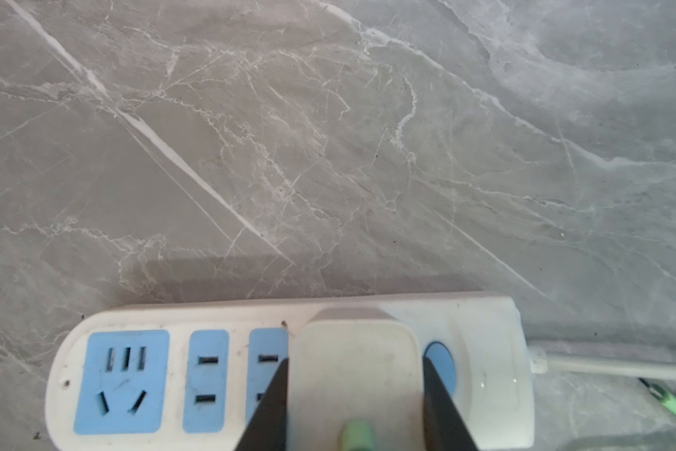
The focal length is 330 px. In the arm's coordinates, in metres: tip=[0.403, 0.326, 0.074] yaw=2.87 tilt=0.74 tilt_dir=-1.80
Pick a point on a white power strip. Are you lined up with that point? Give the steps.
White power strip: pixel (473, 322)
Going straight down, the gripper lands at: (360, 377)
Gap right in the picture: about 0.044 m
Gap up in the picture: about 0.012 m
Picture right, in the arm's axes = (cos(yaw), sin(yaw)) = (cos(2.87), sin(2.87)) = (-0.963, 0.268)
Picture up, in the arm's axes = (-sin(yaw), cos(yaw)) = (-0.268, -0.963)
Move = gap right * picture right + gap up * picture up = 0.044 * (-0.963, 0.268) + 0.012 * (-0.268, -0.963) = (-0.046, 0.000) m
Goal = tip + move = (0.403, 0.326) + (-0.046, 0.000) = (0.357, 0.326) m
Length of the move = sqrt((-0.046)^2 + 0.000^2) = 0.046 m
Lined up (within 0.02 m)? 0.046 >= 0.02, so no
